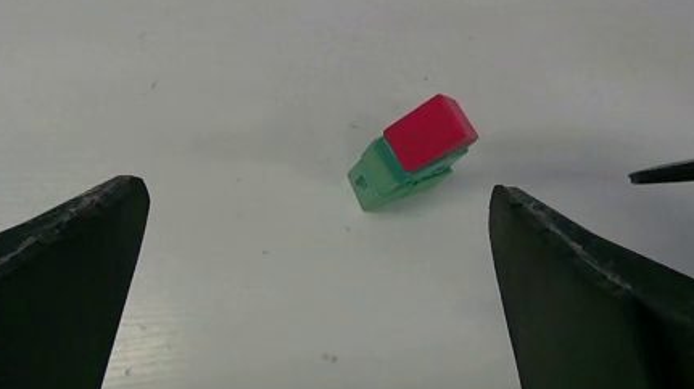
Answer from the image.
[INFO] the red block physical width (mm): 31
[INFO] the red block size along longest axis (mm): 46
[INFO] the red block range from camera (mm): 363
